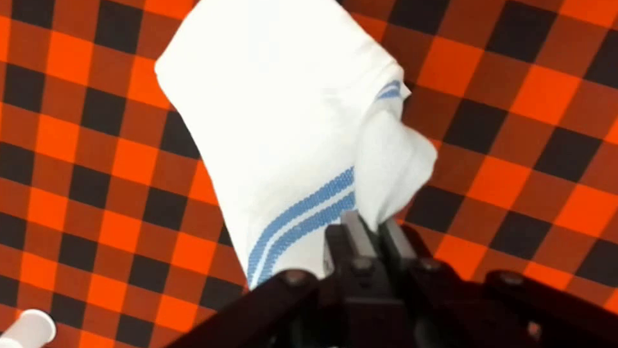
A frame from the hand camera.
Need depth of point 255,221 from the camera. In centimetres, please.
19.4 cm

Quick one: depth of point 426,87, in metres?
0.409 m

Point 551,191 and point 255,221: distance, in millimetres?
331 mm

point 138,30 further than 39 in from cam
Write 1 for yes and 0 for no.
0

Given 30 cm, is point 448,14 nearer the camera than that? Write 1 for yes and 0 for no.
0

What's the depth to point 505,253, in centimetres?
45.0 cm

